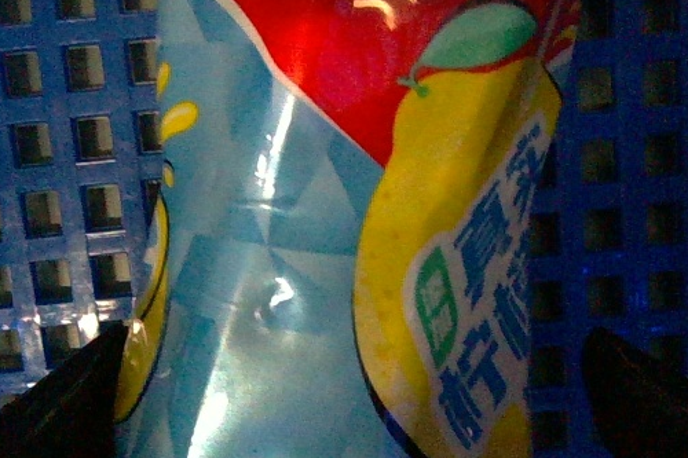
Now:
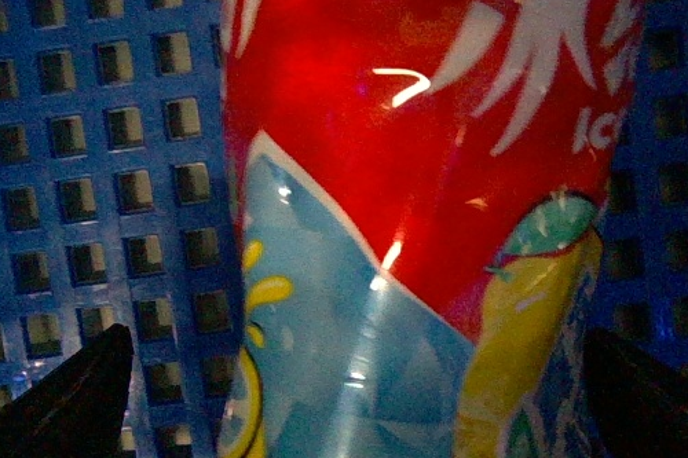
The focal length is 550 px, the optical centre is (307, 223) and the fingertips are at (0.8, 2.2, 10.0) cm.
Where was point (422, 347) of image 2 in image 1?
[324, 166]
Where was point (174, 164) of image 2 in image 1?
[127, 39]
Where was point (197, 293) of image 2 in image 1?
[148, 181]
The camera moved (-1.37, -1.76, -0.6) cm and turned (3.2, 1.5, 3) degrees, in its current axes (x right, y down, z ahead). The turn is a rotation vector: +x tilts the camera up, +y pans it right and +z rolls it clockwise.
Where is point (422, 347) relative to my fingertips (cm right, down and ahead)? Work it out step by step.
Same point in image 1: (324, 166)
Lens distortion: small
With the camera's turn undone = (324, 166) rotated by (-3.2, -1.5, -3) degrees = (307, 196)
Disparity in y = 196 - 347 = -151 px
Pixels from centre = 196 - 223 = -27 px
Depth = (focal length × move down - pixels from centre × move ahead) / disparity = (550 × (-1.76) - (-27) × (-0.6)) / (-151) = (-968 - 16.2) / (-151) = -984.2 / (-151) = 6.5 cm
Right of the camera = (x - centre x) × depth / focal length = (422 - 307) × 6.5 / 550 = 1.4 cm
Down from the camera = (y - centre y) × depth / focal length = (347 - 223) × 6.5 / 550 = 1.5 cm
Offset = (right, down, depth) - fingertips = (1.4, 1.5, 6.5) - (0.8, 2.2, 10.0) = (0.6, -0.7, -3.5) cm
Between the fingers? no
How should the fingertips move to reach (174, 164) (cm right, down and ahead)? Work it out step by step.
Same point in image 1: (127, 39)
Lens distortion: small
With the camera's turn undone = (127, 39) rotated by (-3.2, -1.5, -3) degrees = (105, 81)
Disparity in y = 81 - 164 = -83 px
Pixels from centre = 81 - 223 = -142 px
Depth = (focal length × move down - pixels from centre × move ahead) / disparity = (550 × (-1.76) - (-142) × (-0.6)) / (-83) = (-968 - 85.2) / (-83) = -1053.2 / (-83) = 12.7 cm
Right of the camera = (x - centre x) × depth / focal length = (174 - 307) × 12.7 / 550 = -3.1 cm
Down from the camera = (y - centre y) × depth / focal length = (164 - 223) × 12.7 / 550 = -1.4 cm
Offset = (right, down, depth) - fingertips = (-3.1, -1.4, 12.7) - (0.8, 2.2, 10.0) = (-3.9, -3.6, 2.7) cm
Between the fingers? no
